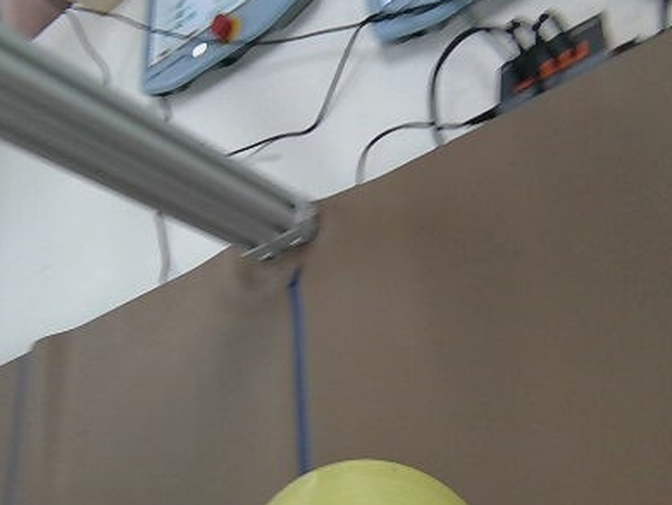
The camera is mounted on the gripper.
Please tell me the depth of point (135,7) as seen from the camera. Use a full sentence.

Point (135,7) has a depth from the camera of 46.2 in.

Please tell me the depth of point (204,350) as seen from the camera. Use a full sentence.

Point (204,350) has a depth from the camera of 26.8 in.

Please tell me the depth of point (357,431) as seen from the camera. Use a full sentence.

Point (357,431) has a depth from the camera of 21.7 in.

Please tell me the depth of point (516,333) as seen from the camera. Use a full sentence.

Point (516,333) has a depth from the camera of 19.7 in.

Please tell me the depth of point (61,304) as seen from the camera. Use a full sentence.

Point (61,304) has a depth from the camera of 41.4 in.

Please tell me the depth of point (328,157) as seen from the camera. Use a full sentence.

Point (328,157) has a depth from the camera of 32.0 in.

